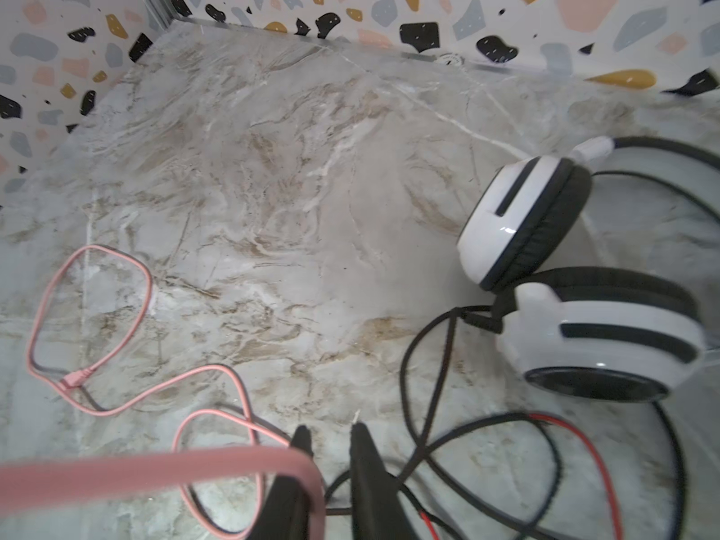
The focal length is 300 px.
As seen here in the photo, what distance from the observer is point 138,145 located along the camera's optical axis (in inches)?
16.67

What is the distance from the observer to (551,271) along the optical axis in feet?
0.62

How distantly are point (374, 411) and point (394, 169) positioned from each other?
23.2 cm

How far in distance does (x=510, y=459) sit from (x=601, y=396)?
0.238ft

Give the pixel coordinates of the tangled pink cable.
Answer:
(71,379)

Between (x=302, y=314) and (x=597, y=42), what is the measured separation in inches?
16.21

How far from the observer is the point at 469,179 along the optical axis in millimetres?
324

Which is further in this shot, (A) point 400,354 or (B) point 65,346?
(B) point 65,346

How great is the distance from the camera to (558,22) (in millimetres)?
348

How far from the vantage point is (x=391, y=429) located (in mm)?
244

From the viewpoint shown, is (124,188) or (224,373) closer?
(224,373)

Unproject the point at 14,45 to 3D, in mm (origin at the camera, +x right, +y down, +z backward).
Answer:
(-542, -330, -421)

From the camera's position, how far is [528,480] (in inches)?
8.80

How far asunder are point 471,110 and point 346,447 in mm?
353

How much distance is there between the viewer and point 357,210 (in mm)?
327

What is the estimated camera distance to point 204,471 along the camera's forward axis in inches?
2.89

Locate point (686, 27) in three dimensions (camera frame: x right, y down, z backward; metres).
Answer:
(0.301, -0.212, -0.313)

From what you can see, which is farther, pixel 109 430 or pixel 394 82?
pixel 394 82
